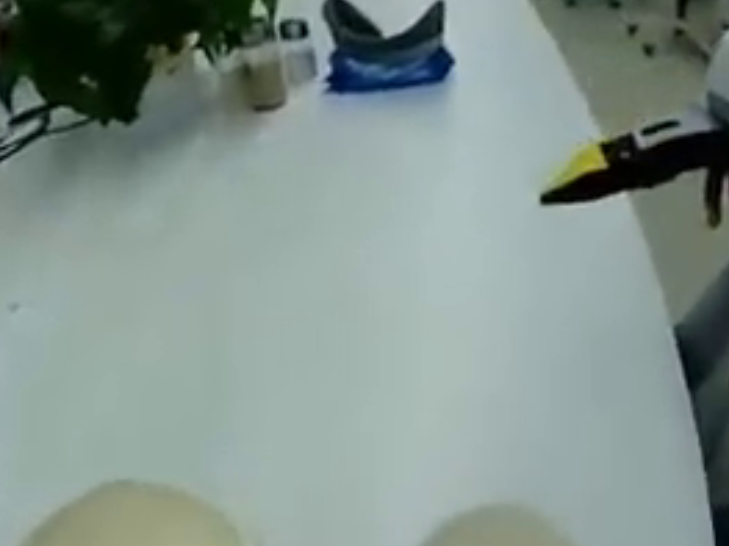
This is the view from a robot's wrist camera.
Give the depth of the spot at pixel (406, 508) relative to the camera. Give it in metres.
Answer:
0.338 meters.
What is the distance between the camera and the spot at pixel (156, 139) (metres)?
Answer:
0.772 meters.
depth of the spot at pixel (76, 300)
Give it in metres.
Answer:
0.523 meters.
Find out if the spot at pixel (406, 256) is farther than 0.8 meters from the camera
Answer:
Nope.
How far off is the spot at pixel (156, 139) from the spot at pixel (300, 497) (metres)?
Answer:
0.592 meters.
